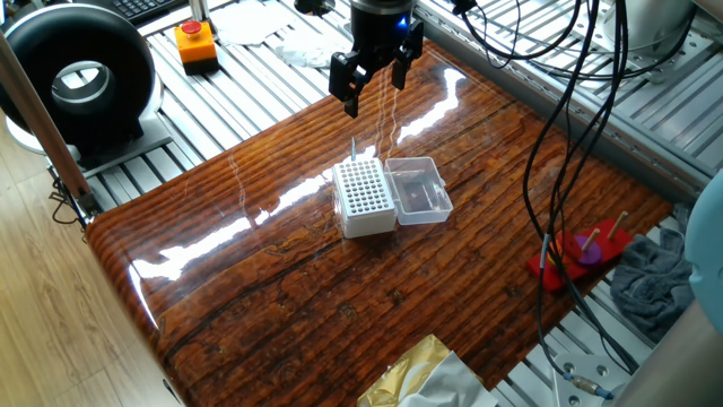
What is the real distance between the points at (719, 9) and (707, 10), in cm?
1.5
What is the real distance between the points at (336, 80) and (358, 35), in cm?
6.7
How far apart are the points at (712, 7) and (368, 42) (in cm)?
36.4
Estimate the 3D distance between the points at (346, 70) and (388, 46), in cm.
7.1
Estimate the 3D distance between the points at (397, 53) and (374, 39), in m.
0.062
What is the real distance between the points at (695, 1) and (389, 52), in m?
0.372
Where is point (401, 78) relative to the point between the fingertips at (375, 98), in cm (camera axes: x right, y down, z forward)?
3.7, -2.9, 0.0
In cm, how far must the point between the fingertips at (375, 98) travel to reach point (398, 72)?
4.9
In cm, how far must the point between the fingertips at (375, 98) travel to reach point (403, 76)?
5.1
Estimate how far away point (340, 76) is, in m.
0.650
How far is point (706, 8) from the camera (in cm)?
36.6
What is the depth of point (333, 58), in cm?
64.4
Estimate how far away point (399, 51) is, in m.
0.680
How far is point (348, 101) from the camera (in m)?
0.695
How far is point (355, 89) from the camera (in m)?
0.679
